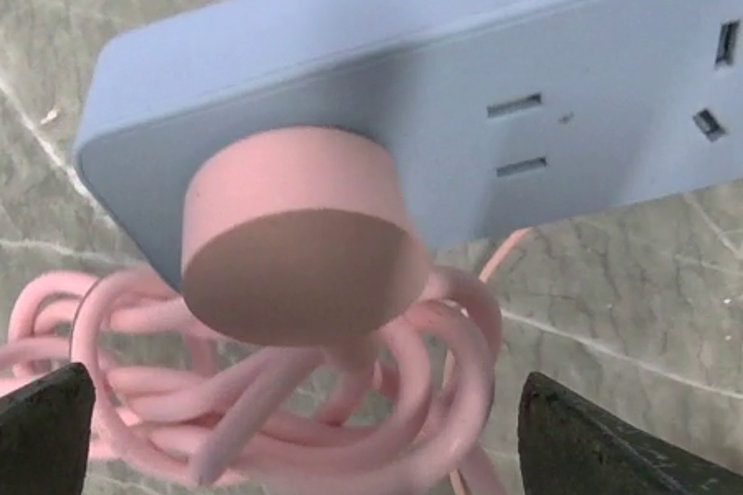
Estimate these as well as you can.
Question: Which direction of camera yaw, right or left, would bring the pale blue socket strip closer to the middle of the image?
Answer: right

Question: If the round pink plug got shoved away from the pale blue socket strip, would it move to the right from the camera's view?
Answer: no

